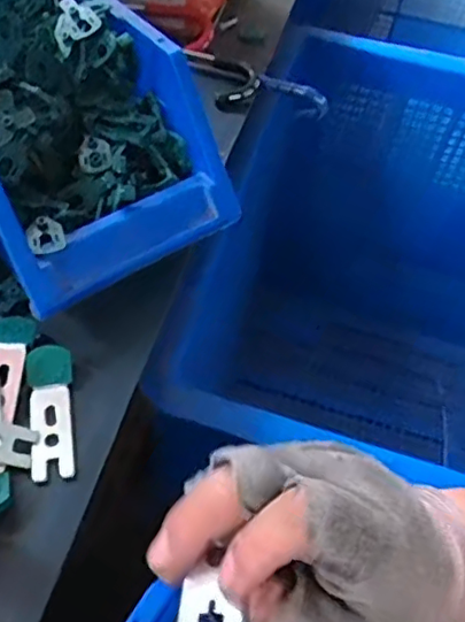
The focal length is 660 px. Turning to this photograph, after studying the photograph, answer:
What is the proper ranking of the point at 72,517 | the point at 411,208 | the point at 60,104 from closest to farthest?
the point at 72,517 → the point at 60,104 → the point at 411,208

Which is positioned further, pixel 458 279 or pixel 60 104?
pixel 458 279

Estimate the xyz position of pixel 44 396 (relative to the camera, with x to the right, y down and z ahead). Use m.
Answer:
(-0.104, 0.046, 0.367)

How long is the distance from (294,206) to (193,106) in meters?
0.594

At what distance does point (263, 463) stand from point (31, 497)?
0.151 meters

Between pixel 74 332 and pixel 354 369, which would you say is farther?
pixel 354 369

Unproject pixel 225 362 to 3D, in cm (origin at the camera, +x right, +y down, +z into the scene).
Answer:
(-1.1, 8.1, 107.0)

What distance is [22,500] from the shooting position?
0.335 metres

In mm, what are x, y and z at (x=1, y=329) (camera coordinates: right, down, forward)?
(-136, 11, 390)

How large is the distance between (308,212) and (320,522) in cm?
81.2

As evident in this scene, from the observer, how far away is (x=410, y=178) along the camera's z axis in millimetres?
938

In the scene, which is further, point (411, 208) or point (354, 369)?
point (354, 369)

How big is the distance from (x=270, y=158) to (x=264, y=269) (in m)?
0.198

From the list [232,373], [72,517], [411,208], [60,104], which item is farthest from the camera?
[232,373]

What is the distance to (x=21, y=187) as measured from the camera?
390 millimetres

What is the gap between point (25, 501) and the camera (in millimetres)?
335

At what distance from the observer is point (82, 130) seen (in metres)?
0.415

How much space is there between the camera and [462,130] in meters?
0.854

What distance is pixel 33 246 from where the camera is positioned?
1.212 ft

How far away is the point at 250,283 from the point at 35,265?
0.702 meters

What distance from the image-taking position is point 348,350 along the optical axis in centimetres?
113.1

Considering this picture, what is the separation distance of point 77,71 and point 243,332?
700 mm

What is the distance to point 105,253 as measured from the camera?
385 millimetres
